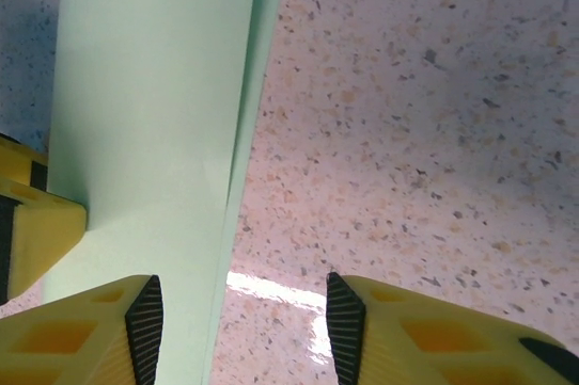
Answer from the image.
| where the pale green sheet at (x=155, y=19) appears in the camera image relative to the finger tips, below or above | above |
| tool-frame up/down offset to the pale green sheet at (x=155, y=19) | 43 mm up |
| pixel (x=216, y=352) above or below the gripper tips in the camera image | below |
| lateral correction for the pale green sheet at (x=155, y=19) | left |
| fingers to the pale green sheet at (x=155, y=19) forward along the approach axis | 94 mm |
